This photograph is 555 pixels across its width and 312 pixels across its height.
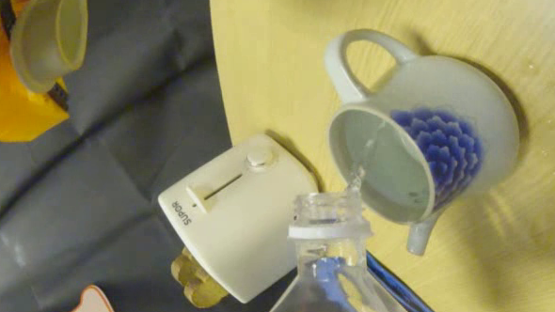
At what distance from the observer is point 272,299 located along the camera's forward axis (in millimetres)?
427

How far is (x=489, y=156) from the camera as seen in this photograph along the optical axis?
10.6 cm

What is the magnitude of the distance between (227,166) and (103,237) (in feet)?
1.075

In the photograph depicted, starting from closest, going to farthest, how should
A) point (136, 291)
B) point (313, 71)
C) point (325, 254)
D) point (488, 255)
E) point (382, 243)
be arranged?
1. point (325, 254)
2. point (488, 255)
3. point (313, 71)
4. point (382, 243)
5. point (136, 291)

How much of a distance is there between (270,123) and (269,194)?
0.339 ft

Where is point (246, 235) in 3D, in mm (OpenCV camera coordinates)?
(-32, 89, 293)

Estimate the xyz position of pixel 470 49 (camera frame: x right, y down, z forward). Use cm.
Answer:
(9.0, -7.0, 12.1)

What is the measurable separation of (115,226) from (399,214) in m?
0.512

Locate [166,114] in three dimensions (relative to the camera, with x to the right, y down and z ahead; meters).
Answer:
(-0.205, -0.098, 0.532)

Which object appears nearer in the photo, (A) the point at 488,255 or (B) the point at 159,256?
(A) the point at 488,255

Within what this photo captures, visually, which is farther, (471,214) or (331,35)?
(331,35)

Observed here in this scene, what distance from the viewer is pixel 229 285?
302mm

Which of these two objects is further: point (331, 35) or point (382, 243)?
point (382, 243)

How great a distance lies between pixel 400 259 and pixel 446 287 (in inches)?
2.41

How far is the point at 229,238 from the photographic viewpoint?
0.934 feet

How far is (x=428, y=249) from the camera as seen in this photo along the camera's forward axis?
222 mm

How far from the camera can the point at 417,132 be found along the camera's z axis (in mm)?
98

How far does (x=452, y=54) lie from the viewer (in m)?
0.132

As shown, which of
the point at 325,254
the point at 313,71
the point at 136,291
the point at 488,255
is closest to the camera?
the point at 325,254

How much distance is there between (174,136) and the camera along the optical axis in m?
0.537

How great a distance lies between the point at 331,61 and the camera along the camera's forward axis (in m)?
0.127

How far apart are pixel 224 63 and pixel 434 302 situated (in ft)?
1.333

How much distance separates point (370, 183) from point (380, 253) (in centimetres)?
21.0
